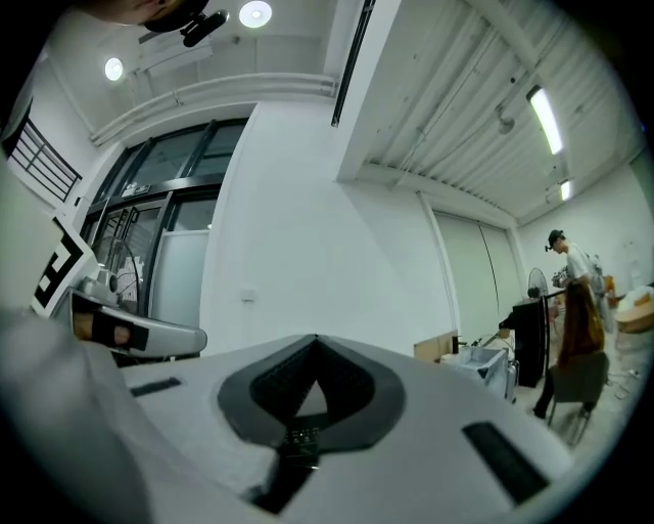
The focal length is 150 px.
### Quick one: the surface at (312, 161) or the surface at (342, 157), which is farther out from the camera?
the surface at (312, 161)

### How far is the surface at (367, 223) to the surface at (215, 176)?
approx. 1.94 m

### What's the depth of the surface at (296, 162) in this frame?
approx. 1.55 m

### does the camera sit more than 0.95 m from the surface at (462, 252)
yep

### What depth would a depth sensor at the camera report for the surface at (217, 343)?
approx. 0.93 m

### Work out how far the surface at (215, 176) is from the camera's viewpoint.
approx. 1.60 m

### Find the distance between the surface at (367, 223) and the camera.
approx. 1.43 m

